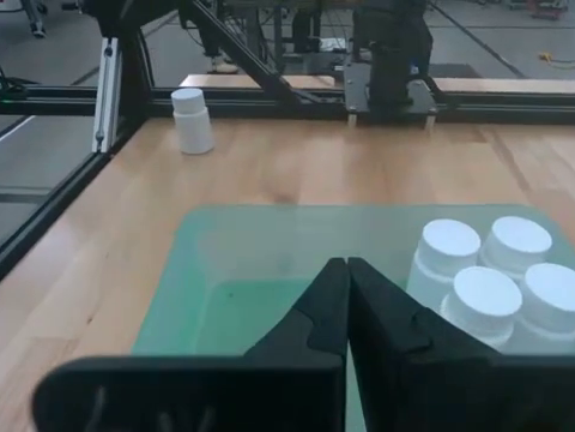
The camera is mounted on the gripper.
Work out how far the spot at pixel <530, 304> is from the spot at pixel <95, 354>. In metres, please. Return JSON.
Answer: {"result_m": 0.272}
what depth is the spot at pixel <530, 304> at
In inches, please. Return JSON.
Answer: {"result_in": 8.0}
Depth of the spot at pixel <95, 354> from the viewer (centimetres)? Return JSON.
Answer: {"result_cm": 26.5}
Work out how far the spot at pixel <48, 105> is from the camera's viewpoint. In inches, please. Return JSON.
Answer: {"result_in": 22.6}
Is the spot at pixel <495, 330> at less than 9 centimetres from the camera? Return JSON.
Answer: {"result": false}
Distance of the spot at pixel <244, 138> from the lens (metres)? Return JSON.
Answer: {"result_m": 0.519}
